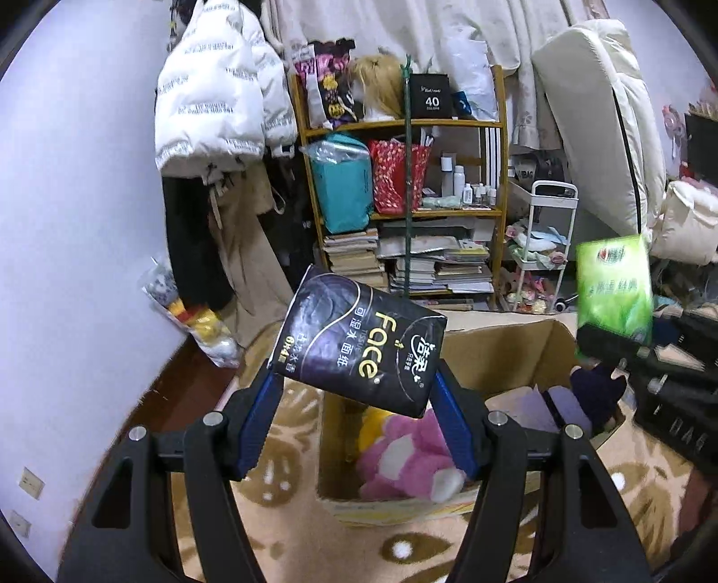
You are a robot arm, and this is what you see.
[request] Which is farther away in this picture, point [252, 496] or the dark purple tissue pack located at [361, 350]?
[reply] point [252, 496]
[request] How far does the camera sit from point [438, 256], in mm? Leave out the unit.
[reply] 1018
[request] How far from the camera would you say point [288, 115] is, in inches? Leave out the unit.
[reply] 27.0
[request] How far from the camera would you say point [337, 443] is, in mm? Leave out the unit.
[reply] 213
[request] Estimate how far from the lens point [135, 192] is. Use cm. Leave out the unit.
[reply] 71.8
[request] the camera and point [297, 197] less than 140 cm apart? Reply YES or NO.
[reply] YES
